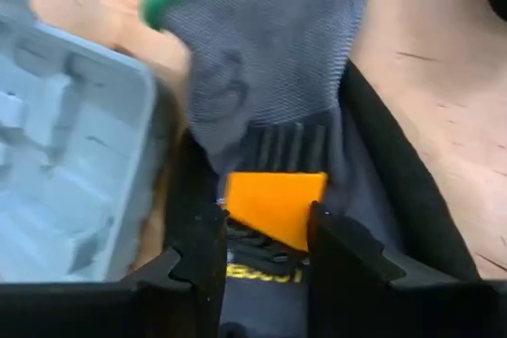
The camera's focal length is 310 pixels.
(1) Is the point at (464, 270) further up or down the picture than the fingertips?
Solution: Down.
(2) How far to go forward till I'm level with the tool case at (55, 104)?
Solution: 6.4 centimeters.
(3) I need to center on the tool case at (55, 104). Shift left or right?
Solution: Left.
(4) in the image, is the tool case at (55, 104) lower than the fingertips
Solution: No.
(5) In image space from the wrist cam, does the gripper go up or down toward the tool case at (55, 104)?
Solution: Up.
